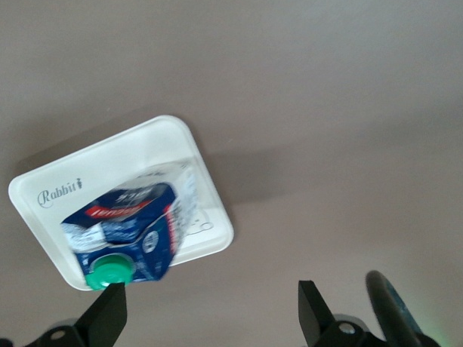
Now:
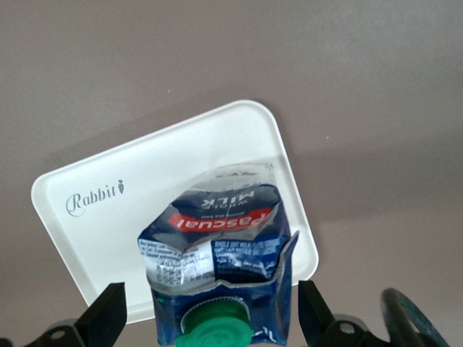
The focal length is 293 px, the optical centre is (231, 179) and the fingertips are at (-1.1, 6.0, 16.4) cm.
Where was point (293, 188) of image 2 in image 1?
[206, 179]
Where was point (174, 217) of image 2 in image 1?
[92, 209]
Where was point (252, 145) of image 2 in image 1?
[175, 148]
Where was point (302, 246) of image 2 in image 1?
[220, 222]
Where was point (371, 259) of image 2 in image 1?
[275, 230]
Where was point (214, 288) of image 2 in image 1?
[104, 248]
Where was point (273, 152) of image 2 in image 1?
[190, 153]
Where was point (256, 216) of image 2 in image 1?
[141, 206]
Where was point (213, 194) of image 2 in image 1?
[128, 191]
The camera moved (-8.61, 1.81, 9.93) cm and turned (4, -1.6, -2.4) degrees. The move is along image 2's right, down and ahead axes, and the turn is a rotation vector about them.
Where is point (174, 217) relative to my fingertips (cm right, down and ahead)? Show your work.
In image 1: (92, 209)
Lens distortion: small
Corrected for the turn = (92, 209) rotated by (-4, 1.6, 2.4) degrees = (99, 224)
Shift in x = 99 − 174 = -75 px
Pixels from centre = 99 − 231 = -132 px
Depth = (focal length × move right − pixels from centre × move ahead) ÷ shift = (293 × (-8.61) − (-132) × 9.93) ÷ (-75) = (-2522.73 − (-1310.76)) ÷ (-75) = -1211.97 ÷ (-75) = 16.2 cm
Right of the camera = (x − centre x) × depth ÷ focal length = (174 − 231) × 16.2 ÷ 293 = -3.2 cm
Down from the camera = (y − centre y) × depth ÷ focal length = (217 − 179) × 16.2 ÷ 293 = 2.1 cm
Offset = (right, down, depth) − fingertips = (-3.2, 2.1, 16.2) − (-1.1, 6.0, 16.4) = (-2.1, -3.9, -0.2) cm
Between the fingers? no
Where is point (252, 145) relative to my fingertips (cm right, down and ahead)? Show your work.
In image 1: (175, 148)
Lens distortion: small
Corrected for the turn = (175, 148) rotated by (-4, 1.6, 2.4) degrees = (185, 167)
Shift in x = 185 − 252 = -67 px
Pixels from centre = 185 − 231 = -46 px
Depth = (focal length × move right − pixels from centre × move ahead) ÷ shift = (293 × (-8.61) − (-46) × 9.93) ÷ (-67) = (-2522.73 − (-456.78)) ÷ (-67) = -2065.95 ÷ (-67) = 30.8 cm
Right of the camera = (x − centre x) × depth ÷ focal length = (252 − 231) × 30.8 ÷ 293 = 2.2 cm
Down from the camera = (y − centre y) × depth ÷ focal length = (145 − 179) × 30.8 ÷ 293 = -3.6 cm
Offset = (right, down, depth) − fingertips = (2.2, -3.6, 30.8) − (-1.1, 6.0, 16.4) = (3.3, -9.6, 14.4) cm
Between the fingers? no
